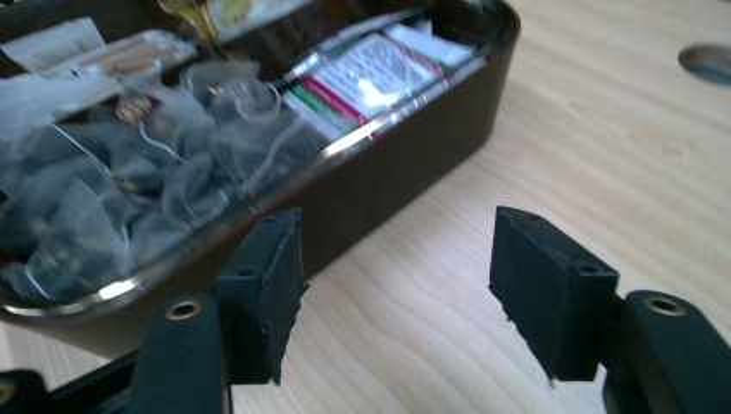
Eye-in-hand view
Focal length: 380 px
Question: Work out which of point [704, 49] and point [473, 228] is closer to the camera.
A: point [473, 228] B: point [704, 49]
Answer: A

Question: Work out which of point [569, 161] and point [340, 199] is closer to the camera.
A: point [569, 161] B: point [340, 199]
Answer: B

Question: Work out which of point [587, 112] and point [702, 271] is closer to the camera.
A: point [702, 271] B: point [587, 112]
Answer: A

